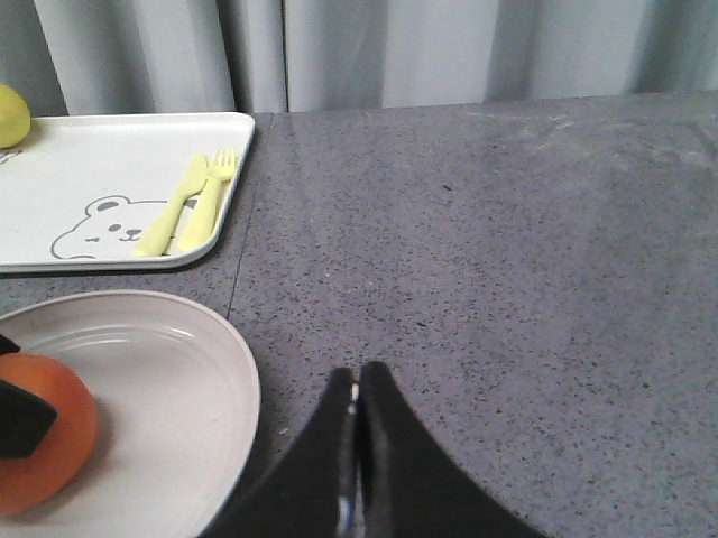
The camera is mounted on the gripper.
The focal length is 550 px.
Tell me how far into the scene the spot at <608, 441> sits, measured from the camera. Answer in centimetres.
Approximately 27.9 cm.
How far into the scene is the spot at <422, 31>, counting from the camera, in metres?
Somewhere near 0.618 m.
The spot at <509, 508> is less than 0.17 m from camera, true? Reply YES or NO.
NO
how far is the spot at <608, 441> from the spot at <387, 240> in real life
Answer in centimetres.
Somewhere around 20.8 cm.
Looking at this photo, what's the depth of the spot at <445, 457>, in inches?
The camera is 3.1 in from the spot at <445, 457>.
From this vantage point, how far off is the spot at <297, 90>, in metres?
The spot at <297, 90> sits about 0.635 m away.
